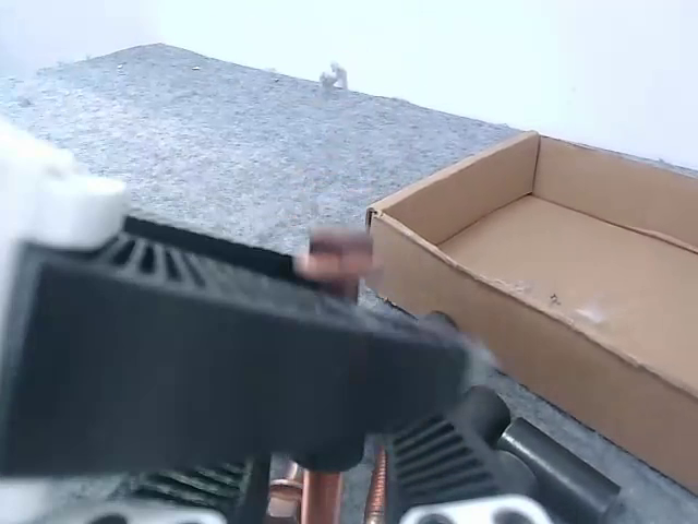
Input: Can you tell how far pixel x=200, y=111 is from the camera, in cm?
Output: 44.3
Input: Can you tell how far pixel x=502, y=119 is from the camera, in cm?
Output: 45.7
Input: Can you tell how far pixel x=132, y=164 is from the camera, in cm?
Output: 35.1
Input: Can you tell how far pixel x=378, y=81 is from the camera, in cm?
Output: 51.2
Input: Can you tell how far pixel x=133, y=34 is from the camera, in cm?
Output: 69.3
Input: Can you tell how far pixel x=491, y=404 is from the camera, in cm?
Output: 17.4
